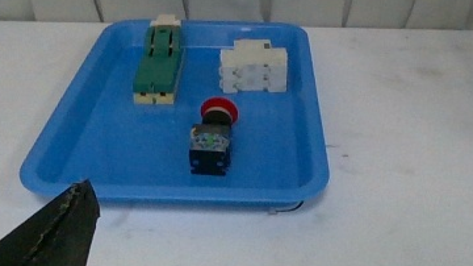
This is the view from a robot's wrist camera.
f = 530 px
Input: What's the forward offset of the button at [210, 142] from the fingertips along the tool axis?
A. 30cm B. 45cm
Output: A
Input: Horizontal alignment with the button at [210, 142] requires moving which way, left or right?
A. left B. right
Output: A
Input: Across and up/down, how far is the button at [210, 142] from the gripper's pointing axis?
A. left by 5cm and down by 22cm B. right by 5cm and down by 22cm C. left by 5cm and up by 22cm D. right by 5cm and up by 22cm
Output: A
